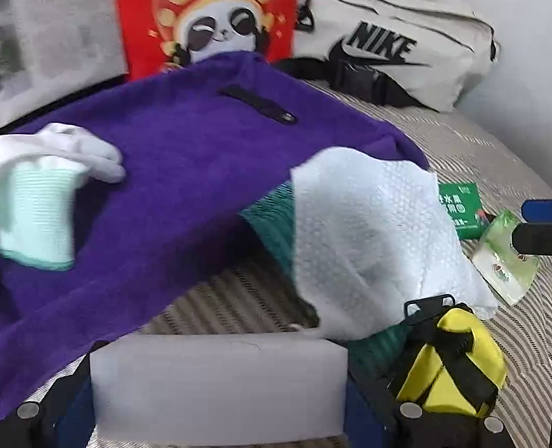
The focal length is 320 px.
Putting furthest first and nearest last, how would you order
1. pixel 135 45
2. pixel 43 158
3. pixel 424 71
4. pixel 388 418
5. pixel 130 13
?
pixel 424 71 > pixel 135 45 > pixel 130 13 > pixel 43 158 > pixel 388 418

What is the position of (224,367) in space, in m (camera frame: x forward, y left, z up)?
(0.083, 0.014, -0.041)

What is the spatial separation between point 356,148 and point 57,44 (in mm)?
273

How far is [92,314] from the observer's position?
0.13 meters

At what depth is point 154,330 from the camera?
155mm

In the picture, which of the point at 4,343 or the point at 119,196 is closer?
the point at 4,343

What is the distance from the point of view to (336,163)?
0.18 metres

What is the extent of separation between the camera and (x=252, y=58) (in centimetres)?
32.8

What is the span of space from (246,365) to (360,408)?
36 millimetres

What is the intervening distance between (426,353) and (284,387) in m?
0.08

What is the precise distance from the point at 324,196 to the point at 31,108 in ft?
0.86

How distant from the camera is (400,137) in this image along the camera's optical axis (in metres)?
0.26

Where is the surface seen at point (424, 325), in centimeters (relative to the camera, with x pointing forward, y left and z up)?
(13.6, -7.4, -4.6)

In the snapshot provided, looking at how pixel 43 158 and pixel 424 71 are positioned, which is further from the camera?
pixel 424 71

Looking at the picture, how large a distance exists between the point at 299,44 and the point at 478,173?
279 mm

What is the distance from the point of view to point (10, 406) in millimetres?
101

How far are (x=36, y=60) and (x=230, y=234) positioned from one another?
238mm

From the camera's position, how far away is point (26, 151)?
142 mm

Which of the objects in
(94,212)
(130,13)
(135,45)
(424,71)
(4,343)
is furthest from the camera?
(424,71)

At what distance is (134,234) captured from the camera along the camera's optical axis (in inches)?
7.47

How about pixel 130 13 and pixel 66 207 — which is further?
pixel 130 13

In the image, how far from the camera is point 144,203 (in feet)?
0.68

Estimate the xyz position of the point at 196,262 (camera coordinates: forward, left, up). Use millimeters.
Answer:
(163, 42, -20)
